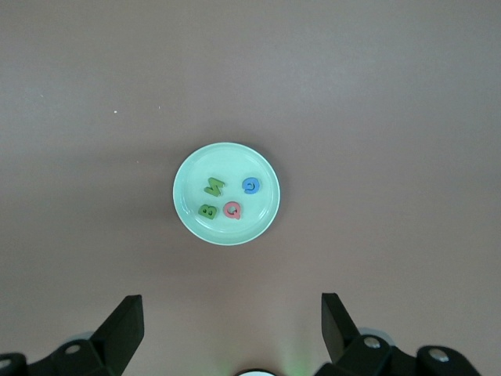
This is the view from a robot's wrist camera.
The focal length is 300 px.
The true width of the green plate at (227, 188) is 7.8 inches.
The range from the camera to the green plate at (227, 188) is 22.8 inches.
